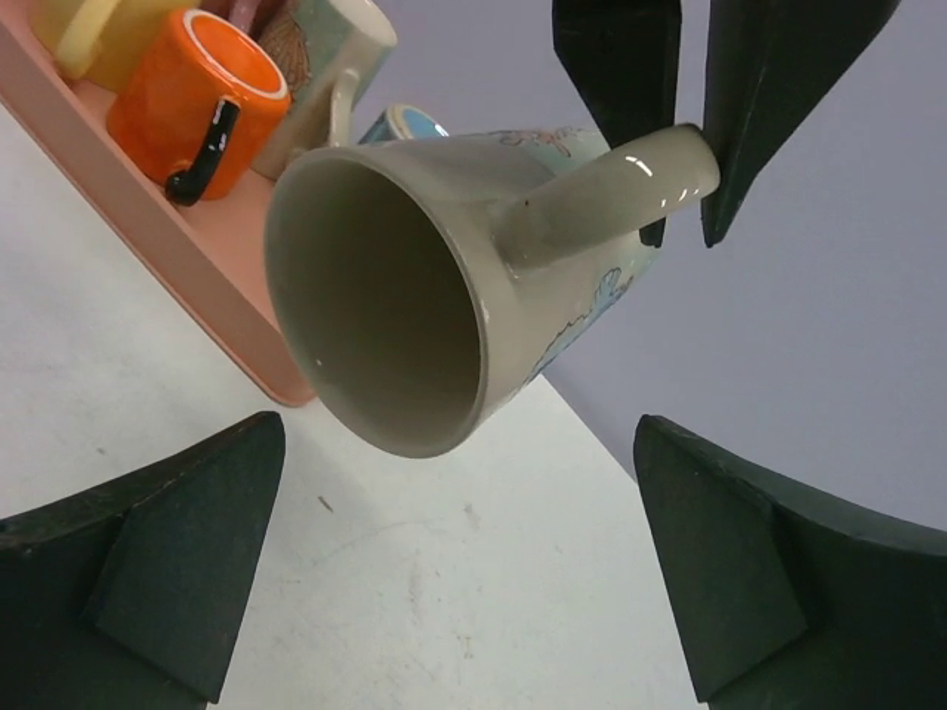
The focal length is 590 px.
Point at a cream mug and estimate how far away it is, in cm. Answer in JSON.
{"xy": [435, 266], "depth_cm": 21.5}
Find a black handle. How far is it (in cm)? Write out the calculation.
Location: (185, 185)
Opposite edges: (174, 201), (237, 106)
Size in the image = √((237 - 174)² + (201 - 106)²) = 114 px
Actual size ≈ 6.8 cm
Distance = focal length · actual size / size in the image = 590 · 6.8 / 114 = 35.2 cm
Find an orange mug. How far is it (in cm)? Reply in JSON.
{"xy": [204, 96], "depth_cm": 33.8}
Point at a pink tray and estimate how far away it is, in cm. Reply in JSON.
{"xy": [201, 250], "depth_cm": 34.6}
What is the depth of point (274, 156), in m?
0.458
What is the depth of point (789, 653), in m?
0.080
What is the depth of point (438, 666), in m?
0.338
